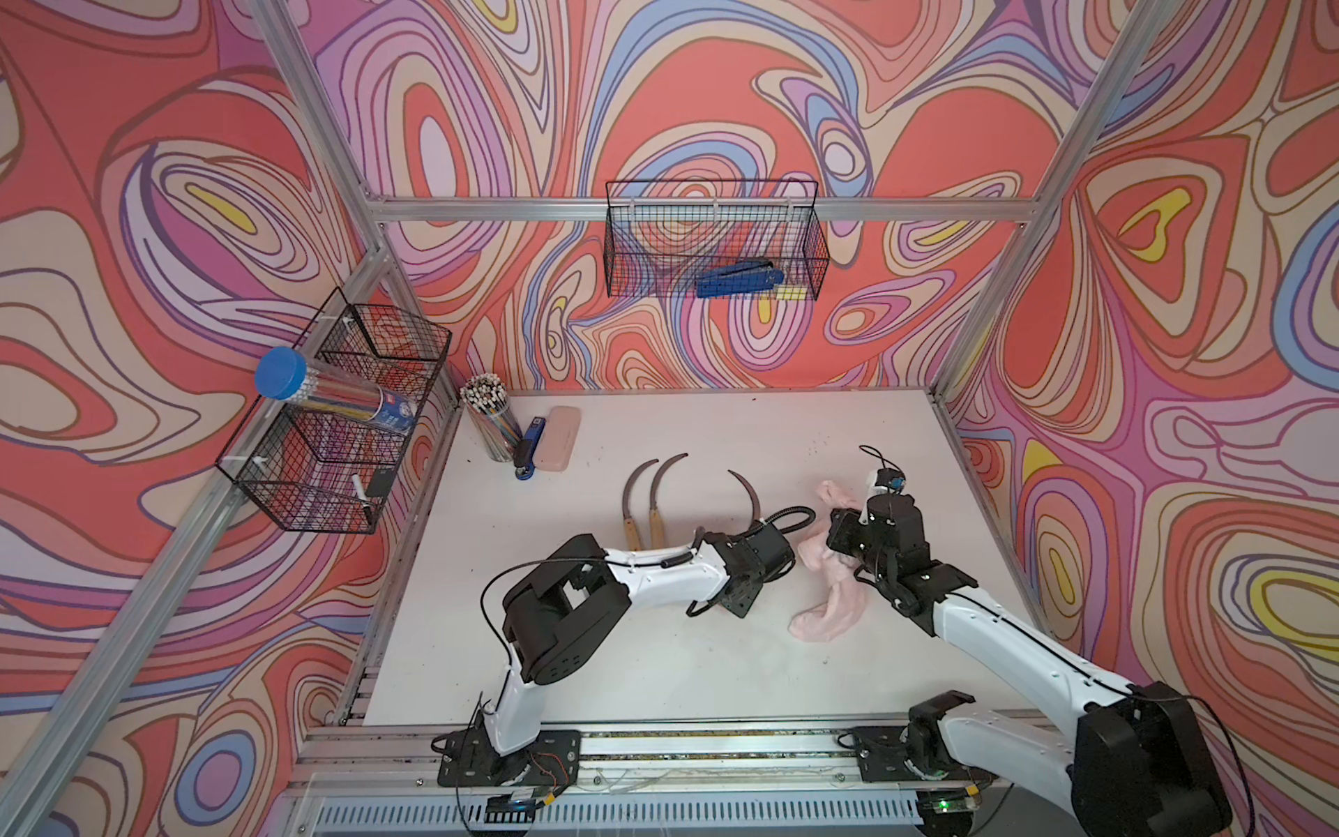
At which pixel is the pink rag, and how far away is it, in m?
(844, 611), 0.823 m
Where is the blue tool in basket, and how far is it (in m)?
(747, 277), 0.924 m
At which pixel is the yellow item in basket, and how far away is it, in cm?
(796, 294), 86.3 cm
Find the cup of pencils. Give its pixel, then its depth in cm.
(485, 398), 96.6 cm
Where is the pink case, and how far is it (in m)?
(557, 439), 1.098 m
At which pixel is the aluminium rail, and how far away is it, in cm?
(636, 780), 74.1 cm
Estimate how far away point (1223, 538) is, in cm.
62.2
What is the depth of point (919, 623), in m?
0.621
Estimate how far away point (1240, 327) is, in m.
0.600
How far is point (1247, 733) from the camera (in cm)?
59.8
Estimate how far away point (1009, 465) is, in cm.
102.3
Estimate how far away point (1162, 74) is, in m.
0.702
